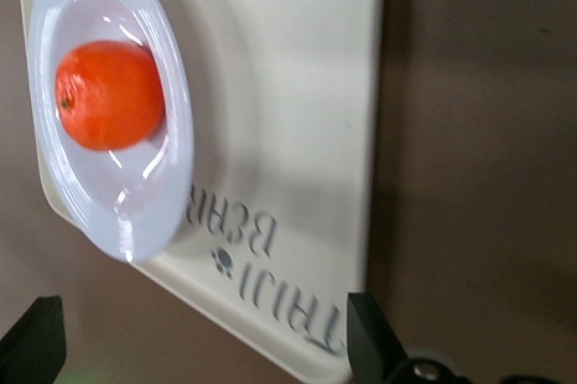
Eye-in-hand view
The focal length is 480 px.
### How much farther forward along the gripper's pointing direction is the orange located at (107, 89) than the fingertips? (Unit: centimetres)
13.3 centimetres.

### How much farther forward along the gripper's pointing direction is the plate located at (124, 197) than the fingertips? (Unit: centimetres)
20.1 centimetres.

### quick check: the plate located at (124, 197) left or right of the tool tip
Left.

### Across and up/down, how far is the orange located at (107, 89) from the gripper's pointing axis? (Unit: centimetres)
Left by 6.7 centimetres / up by 6.7 centimetres.

